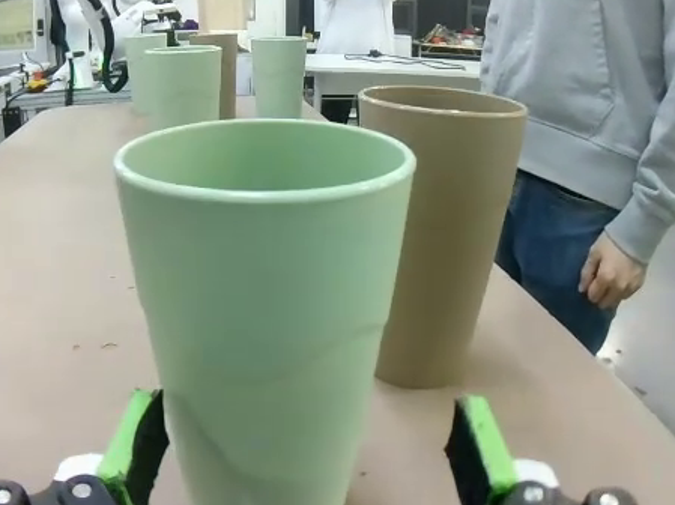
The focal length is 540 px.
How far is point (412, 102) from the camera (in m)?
0.301
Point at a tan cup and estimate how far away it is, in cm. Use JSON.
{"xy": [441, 244], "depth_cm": 25.7}
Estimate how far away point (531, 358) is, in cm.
31.6
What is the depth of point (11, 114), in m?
2.409
